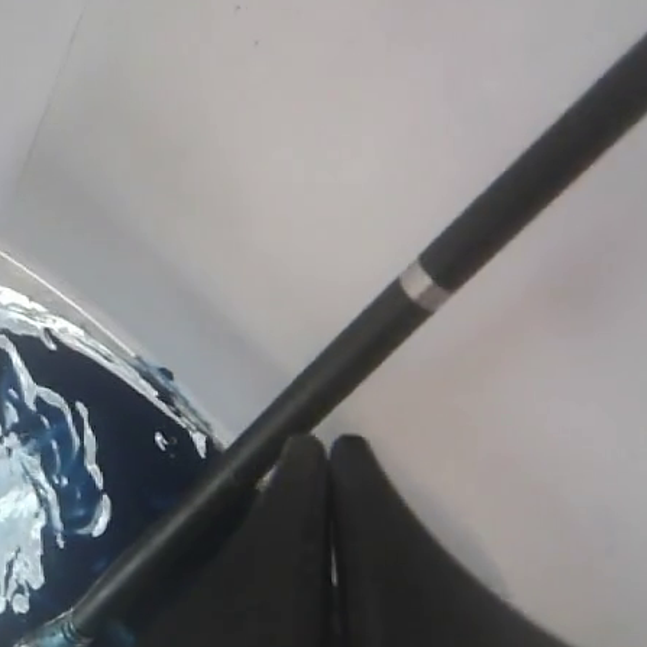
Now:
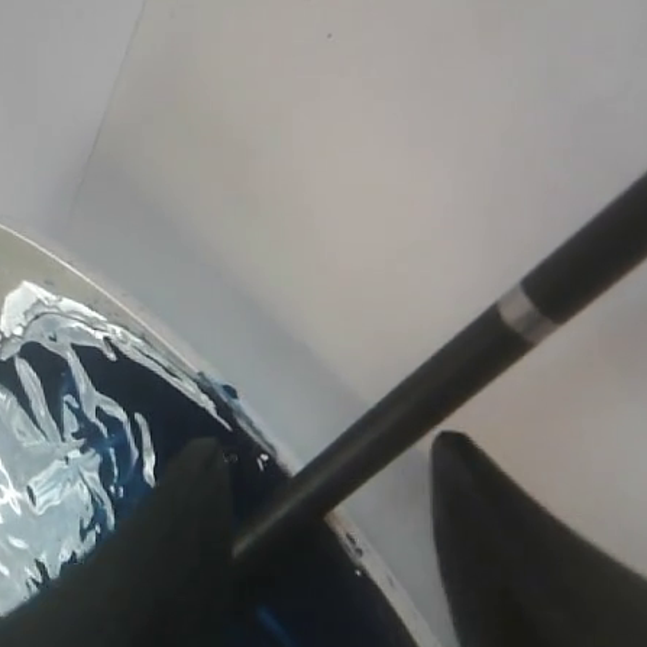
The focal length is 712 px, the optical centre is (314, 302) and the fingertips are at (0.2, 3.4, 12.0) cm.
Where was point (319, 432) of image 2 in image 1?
[252, 403]
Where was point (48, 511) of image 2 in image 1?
out of view
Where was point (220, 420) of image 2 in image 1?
[157, 403]
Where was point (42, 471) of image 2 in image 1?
out of view
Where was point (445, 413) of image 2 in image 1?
[359, 379]
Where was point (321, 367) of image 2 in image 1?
[253, 348]
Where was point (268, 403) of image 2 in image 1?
[204, 385]
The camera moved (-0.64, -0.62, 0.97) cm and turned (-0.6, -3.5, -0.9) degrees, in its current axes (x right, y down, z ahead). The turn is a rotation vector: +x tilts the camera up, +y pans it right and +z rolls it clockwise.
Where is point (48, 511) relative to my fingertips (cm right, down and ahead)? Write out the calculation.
Match in image 1: out of view, so can't triangulate
Estimated depth ~ 25.8 cm
Right of the camera ~ -9.5 cm
Down from the camera ~ 7.5 cm
Offset = (right, down, depth) - fingertips = (-9.5, 7.5, 25.8) - (0.2, 3.4, 12.0) = (-9.7, 4.1, 13.8) cm
If I closed now, would that point be between the fingertips? no
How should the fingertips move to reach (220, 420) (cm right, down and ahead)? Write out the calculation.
Match in image 1: (157, 403)
Lens distortion: small
With the camera's turn undone = (157, 403) rotated by (0.6, 3.5, 0.9) degrees = (201, 392)
Parallax in y = 392 - 420 = -28 px
Pixels from centre = 392 - 302 = 90 px
Depth = (focal length * move down - pixels from centre * move ahead) / parallax = (712 * (-0.62) - 90 * 0.97) / (-28) = (-441.44 - 87.3) / (-28) = -528.74 / (-28) = 18.9 cm
Right of the camera = (x - centre x) * depth / focal length = (220 - 314) * 18.9 / 712 = -2.5 cm
Down from the camera = (y - centre y) * depth / focal length = (420 - 302) * 18.9 / 712 = 3.1 cm
Offset = (right, down, depth) - fingertips = (-2.5, 3.1, 18.9) - (0.2, 3.4, 12.0) = (-2.7, -0.3, 6.9) cm
If I closed now, would that point be between the fingertips? no
